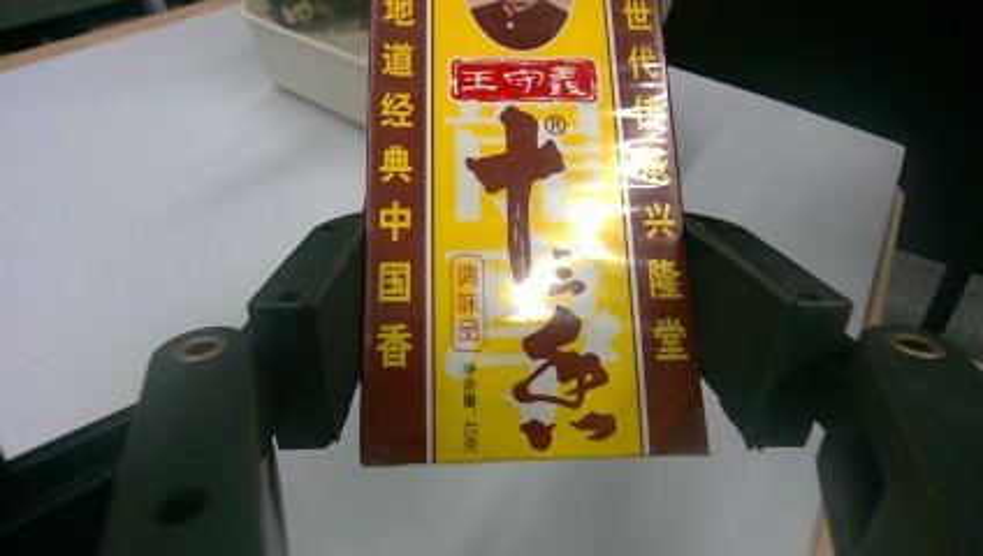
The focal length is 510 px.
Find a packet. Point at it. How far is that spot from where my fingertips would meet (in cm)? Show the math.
Where the fingertips would meet: pixel (513, 256), depth ≈ 10.8 cm
Packet: pixel (529, 348), depth ≈ 7.6 cm
Forward = object depth − fingertip depth = 7.6 − 10.8 = -3.2 cm
Right of the fingertips ≈ 0.1 cm
Down from the fingertips ≈ 1.5 cm
Straight-line distance = √(forward² + right² + down²) = √((-3.2)² + 0.1² + 1.5²) = 3.5 cm
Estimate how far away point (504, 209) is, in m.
0.080
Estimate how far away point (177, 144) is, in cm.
28.8
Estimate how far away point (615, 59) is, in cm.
8.8
